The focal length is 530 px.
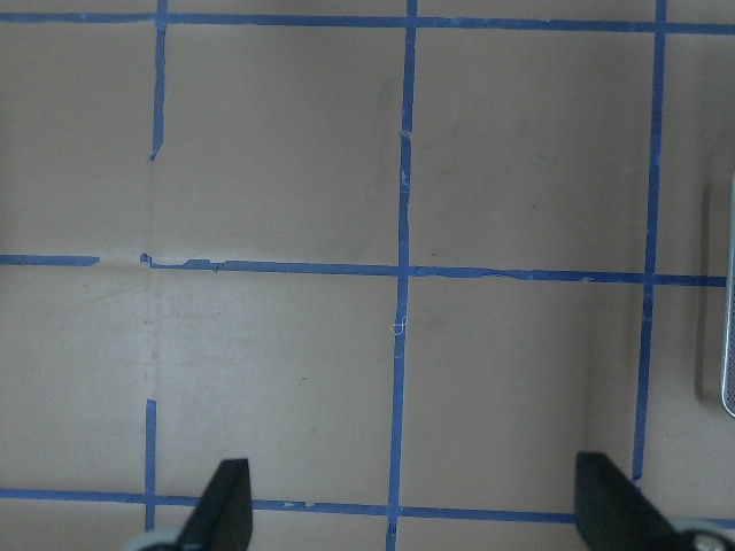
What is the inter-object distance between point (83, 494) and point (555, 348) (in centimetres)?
49.7

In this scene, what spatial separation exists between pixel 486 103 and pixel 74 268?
1.433ft

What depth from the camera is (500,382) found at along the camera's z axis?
0.526 metres

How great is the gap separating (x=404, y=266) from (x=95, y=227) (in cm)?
30.9

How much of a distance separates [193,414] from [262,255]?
17.5 cm

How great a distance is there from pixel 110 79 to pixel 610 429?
0.599 meters

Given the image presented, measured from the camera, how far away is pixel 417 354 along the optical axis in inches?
20.75

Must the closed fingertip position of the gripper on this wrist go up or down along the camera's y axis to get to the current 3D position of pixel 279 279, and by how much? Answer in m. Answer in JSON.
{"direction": "up", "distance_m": 0.054}

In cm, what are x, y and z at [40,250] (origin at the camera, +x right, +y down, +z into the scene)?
(-32.9, -2.5, 53.2)

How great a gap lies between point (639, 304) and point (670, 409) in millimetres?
108

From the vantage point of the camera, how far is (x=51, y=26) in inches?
20.54

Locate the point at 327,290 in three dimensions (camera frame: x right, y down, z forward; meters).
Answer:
(-0.041, 0.015, 0.527)

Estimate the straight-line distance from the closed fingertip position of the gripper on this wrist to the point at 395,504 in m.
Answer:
0.411

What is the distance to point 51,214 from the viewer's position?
0.530m

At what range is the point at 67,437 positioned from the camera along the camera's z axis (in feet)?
1.769

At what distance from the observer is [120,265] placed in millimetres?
531

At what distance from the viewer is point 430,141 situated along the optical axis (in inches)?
20.36

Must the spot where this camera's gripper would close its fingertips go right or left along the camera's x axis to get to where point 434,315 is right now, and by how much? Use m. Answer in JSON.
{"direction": "right", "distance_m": 0.052}

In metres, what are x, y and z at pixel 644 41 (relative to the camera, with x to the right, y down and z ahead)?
(0.262, -0.223, 0.507)

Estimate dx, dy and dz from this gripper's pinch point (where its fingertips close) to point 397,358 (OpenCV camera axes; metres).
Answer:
(0.016, 0.025, 0.367)

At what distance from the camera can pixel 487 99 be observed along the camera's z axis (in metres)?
0.514

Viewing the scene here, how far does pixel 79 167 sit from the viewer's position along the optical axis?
1.730 feet
